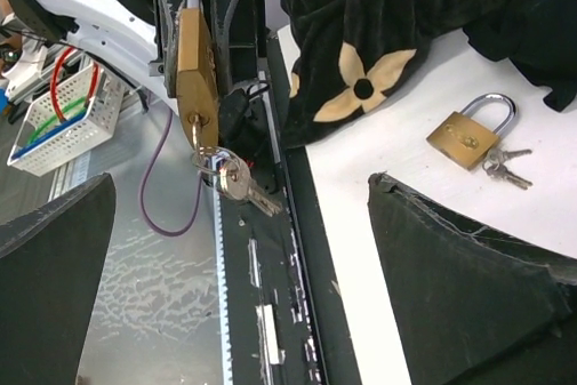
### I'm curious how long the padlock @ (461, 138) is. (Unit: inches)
Based on the photo, the length of the padlock @ (461, 138) is estimated at 4.1 inches.

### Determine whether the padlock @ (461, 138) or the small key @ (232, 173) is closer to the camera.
Depth-wise, of the padlock @ (461, 138) and the small key @ (232, 173), the nearer is the small key.

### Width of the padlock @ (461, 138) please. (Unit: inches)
The true width of the padlock @ (461, 138) is 2.3 inches.

